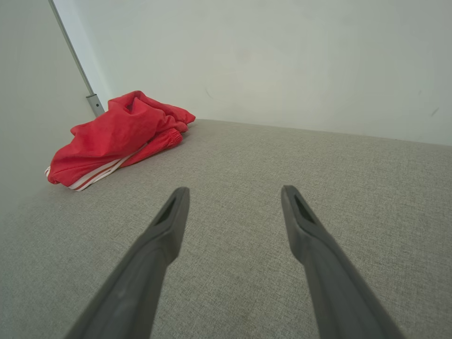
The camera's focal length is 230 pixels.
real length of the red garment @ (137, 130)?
22.8 cm
